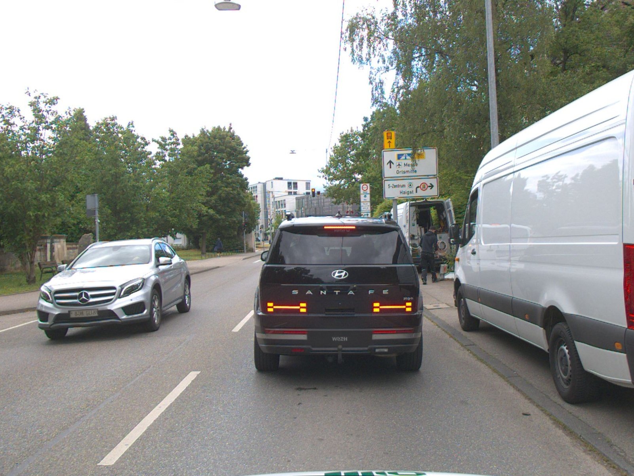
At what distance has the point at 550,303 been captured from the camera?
603 centimetres

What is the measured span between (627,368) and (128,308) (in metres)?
8.02

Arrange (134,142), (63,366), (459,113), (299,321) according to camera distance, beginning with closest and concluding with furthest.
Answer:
(299,321) < (63,366) < (459,113) < (134,142)

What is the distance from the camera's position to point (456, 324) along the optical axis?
424 inches

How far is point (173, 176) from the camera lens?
36497mm

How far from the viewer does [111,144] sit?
31871 mm

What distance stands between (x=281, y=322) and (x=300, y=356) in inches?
33.6

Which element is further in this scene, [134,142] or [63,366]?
[134,142]

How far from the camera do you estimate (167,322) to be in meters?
11.4

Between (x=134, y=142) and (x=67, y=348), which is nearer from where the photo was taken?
(x=67, y=348)

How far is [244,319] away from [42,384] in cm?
505

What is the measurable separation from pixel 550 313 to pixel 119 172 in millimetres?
28577

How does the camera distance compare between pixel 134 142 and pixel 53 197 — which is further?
pixel 134 142

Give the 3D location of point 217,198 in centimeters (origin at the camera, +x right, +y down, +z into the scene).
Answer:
(-903, -344, 5864)

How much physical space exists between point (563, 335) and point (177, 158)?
32179mm

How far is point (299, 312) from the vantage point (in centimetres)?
646

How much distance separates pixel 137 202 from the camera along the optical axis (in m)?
32.6

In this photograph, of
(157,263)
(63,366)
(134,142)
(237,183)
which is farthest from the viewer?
(237,183)

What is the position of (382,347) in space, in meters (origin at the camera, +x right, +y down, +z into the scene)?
(0.66, 1.05, 6.40)

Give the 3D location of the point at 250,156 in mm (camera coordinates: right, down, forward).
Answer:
(-6263, -7290, 60601)

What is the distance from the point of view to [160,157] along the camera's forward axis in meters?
33.0

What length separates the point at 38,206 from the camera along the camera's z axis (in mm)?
22115

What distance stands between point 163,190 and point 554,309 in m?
29.2
